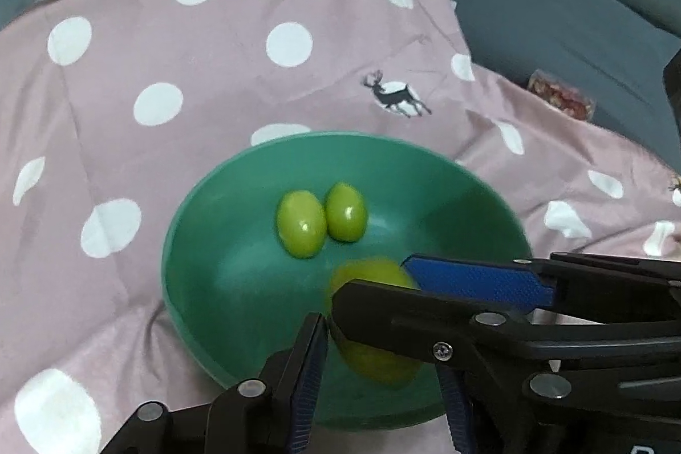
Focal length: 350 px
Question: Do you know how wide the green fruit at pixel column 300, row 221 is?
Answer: Roughly 1.4 inches

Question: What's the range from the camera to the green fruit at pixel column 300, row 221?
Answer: Roughly 9.7 inches

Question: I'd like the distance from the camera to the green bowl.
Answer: Roughly 8.7 inches

